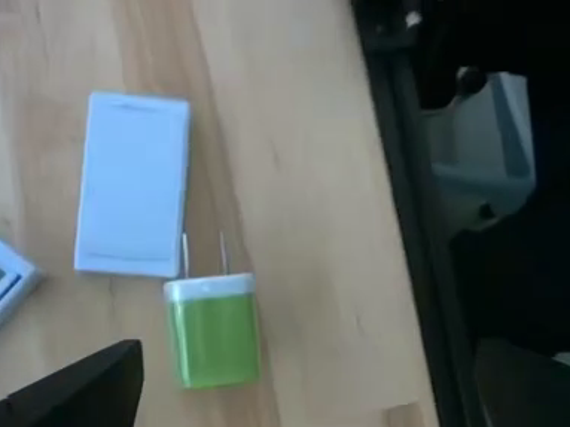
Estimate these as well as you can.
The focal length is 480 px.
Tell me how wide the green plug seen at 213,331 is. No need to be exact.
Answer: Roughly 3 centimetres.
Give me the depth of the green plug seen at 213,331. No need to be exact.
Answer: Roughly 15 centimetres.
